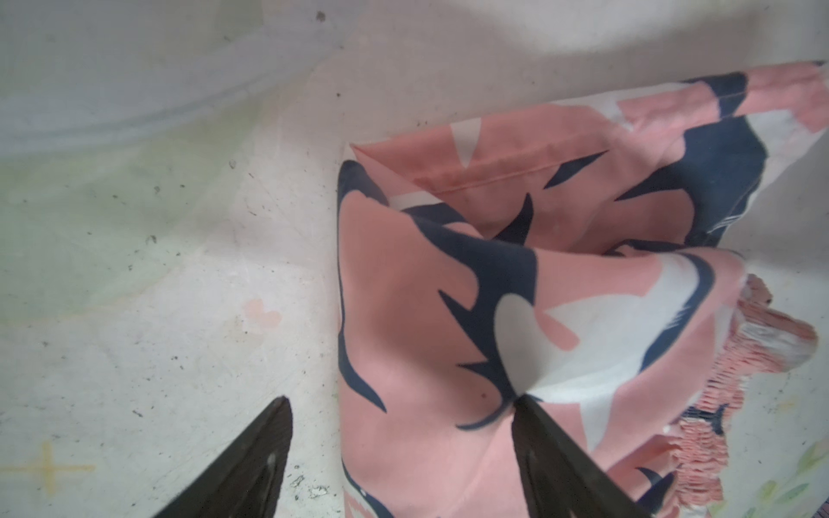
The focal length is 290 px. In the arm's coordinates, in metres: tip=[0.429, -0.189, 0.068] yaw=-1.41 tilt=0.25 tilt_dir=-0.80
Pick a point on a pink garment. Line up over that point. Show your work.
Pink garment: pixel (511, 220)
Where the gripper would land: (378, 323)
Offset right in the picture ~ 0.053 m
Offset up in the picture ~ 0.051 m
Picture right, in the arm's axes = (cos(yaw), sin(yaw)) = (cos(-1.41), sin(-1.41)) = (0.160, -0.987)
Picture up, in the arm's axes = (-sin(yaw), cos(yaw)) = (0.987, 0.160)
Move = offset right * picture right + offset up * picture up = 0.053 * (0.160, -0.987) + 0.051 * (0.987, 0.160) = (0.059, -0.044) m
Target = tip + move = (0.429, -0.189) + (0.059, -0.044) = (0.488, -0.233) m
Length of the move = sqrt(0.059**2 + (-0.044)**2) = 0.074 m
Lined up to begin with (within 0.02 m)? 0.074 >= 0.02, so no
